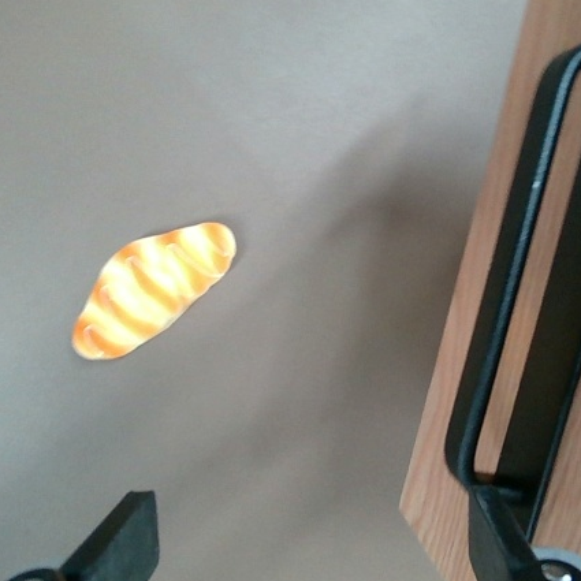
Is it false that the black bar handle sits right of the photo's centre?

no

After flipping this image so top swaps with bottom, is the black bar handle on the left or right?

right

